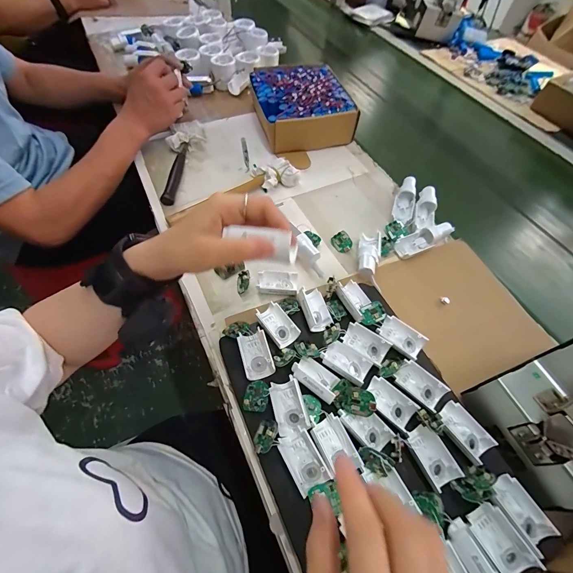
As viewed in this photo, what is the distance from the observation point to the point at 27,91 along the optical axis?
675 mm

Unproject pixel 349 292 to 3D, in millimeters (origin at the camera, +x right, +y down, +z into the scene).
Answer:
(89, 9, 435)

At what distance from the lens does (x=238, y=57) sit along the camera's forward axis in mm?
752

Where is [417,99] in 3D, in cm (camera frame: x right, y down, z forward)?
(47.9, -68.6, 113.6)

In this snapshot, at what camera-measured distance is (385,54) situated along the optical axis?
1063mm

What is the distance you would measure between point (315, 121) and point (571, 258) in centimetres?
53.0

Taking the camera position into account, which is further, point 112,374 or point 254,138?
point 112,374

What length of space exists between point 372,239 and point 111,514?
1.525ft

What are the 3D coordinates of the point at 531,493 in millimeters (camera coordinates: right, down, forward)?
(255, 215, 321)

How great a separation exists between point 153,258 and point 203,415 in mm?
367

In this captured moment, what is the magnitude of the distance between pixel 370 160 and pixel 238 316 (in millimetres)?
439

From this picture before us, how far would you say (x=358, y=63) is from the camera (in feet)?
3.690

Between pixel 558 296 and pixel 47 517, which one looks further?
pixel 558 296

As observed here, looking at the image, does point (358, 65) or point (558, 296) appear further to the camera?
point (358, 65)

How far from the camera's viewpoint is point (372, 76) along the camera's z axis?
1.155m

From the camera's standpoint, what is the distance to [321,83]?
0.647 meters

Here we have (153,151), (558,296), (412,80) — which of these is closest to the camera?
(558,296)

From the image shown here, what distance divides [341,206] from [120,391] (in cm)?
96.0

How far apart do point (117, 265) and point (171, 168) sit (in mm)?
380

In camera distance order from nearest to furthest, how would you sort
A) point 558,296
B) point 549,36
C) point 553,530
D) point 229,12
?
point 553,530 → point 558,296 → point 229,12 → point 549,36

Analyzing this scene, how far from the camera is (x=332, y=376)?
0.368 metres

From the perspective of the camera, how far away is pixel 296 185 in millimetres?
586

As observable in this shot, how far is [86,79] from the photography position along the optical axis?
26.73 inches
